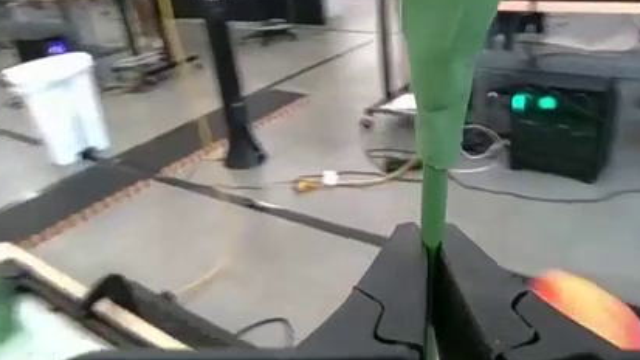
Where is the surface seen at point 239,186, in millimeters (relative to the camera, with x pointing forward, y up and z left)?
(2822, -36, 433)

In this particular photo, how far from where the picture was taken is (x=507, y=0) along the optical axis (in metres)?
2.445

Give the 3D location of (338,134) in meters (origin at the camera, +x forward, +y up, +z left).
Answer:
(3.284, 0.302, -0.131)

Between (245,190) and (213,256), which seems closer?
(213,256)

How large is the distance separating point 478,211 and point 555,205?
0.363 meters

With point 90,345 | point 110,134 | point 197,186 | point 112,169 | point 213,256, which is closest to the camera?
point 90,345

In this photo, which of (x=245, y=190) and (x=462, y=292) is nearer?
(x=462, y=292)

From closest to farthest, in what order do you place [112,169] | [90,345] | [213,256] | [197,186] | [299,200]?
[90,345] → [213,256] → [299,200] → [197,186] → [112,169]

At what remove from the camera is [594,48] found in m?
2.580

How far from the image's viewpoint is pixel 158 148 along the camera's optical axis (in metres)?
3.464

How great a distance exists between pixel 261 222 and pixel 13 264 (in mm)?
1683

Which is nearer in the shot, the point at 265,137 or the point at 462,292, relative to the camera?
the point at 462,292

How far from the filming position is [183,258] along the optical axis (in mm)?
2307

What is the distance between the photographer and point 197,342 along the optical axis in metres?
0.891

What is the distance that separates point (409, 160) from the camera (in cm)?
281.7

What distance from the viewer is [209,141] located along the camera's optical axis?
3.430 meters

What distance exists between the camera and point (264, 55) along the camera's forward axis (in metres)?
5.344

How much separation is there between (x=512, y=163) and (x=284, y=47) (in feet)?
11.727

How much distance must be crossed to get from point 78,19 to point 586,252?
5002 mm

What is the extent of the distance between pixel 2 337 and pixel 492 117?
2679 millimetres

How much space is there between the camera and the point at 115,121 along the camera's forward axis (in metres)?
4.053

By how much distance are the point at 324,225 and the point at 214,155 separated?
3.787 ft

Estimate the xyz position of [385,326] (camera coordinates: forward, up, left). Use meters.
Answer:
(0.062, -0.018, -0.008)
